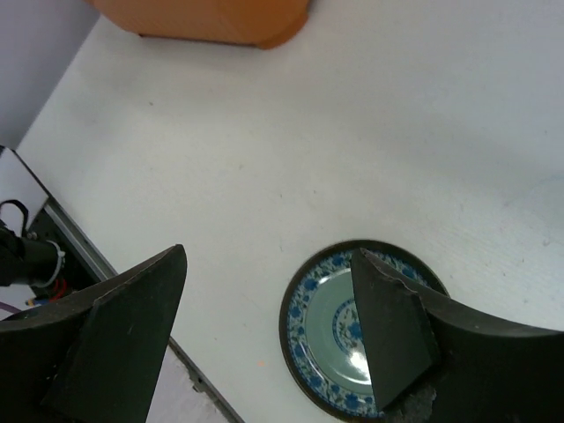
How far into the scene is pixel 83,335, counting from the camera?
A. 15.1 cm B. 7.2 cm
B

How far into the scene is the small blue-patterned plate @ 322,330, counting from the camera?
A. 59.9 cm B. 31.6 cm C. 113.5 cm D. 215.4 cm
B

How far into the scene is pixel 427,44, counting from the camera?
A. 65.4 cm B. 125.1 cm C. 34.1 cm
C

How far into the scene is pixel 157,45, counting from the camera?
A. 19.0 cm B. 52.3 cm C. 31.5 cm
B

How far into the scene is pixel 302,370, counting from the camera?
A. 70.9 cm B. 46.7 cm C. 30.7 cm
C

